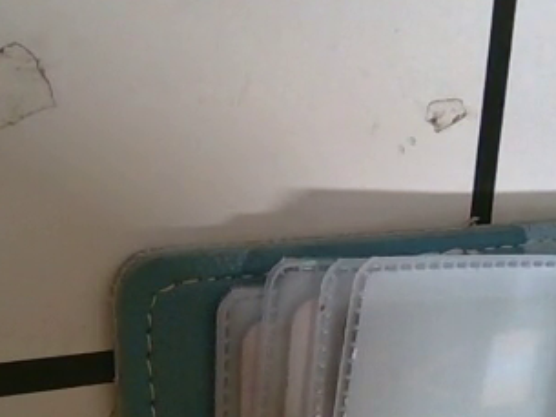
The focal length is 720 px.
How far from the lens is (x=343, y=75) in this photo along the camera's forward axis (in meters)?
0.090

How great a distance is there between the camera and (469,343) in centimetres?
9.2

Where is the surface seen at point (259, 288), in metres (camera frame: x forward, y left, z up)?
(0.082, 0.002, -0.009)

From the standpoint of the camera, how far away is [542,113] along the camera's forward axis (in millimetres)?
105

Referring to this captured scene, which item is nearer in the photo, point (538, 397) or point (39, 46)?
point (39, 46)

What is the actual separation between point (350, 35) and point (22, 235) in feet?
0.147

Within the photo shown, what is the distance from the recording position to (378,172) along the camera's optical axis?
9.4 cm

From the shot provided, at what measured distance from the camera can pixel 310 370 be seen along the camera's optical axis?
84 mm

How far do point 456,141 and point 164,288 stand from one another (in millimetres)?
45

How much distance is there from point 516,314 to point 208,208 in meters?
0.043

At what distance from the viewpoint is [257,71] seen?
85mm

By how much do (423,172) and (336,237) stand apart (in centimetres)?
1.6

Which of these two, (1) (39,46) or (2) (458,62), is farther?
(2) (458,62)

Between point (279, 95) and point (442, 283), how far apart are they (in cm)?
3.0

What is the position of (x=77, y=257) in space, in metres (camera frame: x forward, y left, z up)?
(0.079, 0.022, -0.005)

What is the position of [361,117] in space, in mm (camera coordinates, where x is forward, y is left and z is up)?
(92, -11, 11)

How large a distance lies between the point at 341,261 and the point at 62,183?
0.106ft

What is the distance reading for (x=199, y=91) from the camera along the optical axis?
0.270 feet

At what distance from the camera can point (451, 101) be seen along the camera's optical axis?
97 millimetres

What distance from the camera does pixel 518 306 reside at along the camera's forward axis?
9.4cm
